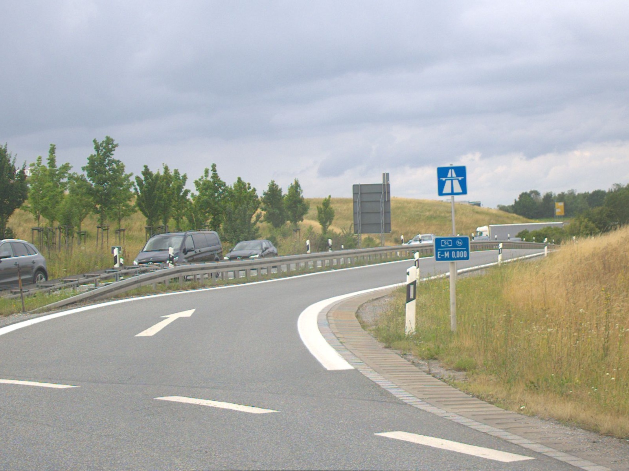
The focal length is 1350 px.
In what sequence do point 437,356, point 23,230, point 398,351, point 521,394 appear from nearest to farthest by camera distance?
point 521,394, point 437,356, point 398,351, point 23,230

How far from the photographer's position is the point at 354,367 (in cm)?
1469

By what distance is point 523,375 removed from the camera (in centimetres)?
1227

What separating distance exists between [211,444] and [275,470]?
1175 millimetres

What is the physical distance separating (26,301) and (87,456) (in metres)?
18.6

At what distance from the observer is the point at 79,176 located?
3021 inches

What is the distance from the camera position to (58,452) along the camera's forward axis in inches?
362

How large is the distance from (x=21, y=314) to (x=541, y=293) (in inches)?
407

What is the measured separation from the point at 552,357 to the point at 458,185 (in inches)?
988

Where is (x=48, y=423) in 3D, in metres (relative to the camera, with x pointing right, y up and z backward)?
(-2.09, -1.47, -10.58)

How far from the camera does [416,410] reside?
1124 cm

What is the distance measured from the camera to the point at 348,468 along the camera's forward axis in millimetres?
8490

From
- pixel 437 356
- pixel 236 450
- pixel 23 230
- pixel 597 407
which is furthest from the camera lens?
pixel 23 230

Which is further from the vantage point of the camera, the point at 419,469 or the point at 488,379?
the point at 488,379

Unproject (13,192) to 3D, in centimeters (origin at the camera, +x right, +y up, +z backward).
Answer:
(-1445, 202, -6433)

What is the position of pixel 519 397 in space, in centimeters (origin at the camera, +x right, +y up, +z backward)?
(179, -141, -1178)

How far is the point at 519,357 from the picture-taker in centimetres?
1484

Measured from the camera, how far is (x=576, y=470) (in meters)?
8.30

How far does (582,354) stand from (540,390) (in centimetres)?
194

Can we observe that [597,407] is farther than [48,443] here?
Yes

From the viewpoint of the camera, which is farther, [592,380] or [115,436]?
[592,380]

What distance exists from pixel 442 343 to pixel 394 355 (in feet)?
3.35

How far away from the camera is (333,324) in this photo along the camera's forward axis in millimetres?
21642
